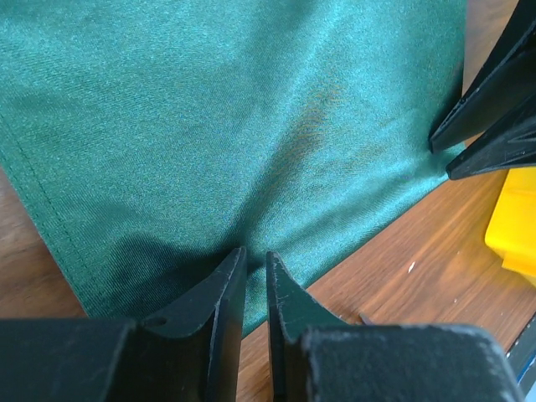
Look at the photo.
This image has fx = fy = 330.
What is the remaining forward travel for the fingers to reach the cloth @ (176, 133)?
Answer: approx. 0.026m
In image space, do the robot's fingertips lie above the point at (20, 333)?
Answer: yes
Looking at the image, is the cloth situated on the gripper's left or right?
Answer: left
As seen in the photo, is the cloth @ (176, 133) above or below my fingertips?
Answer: above
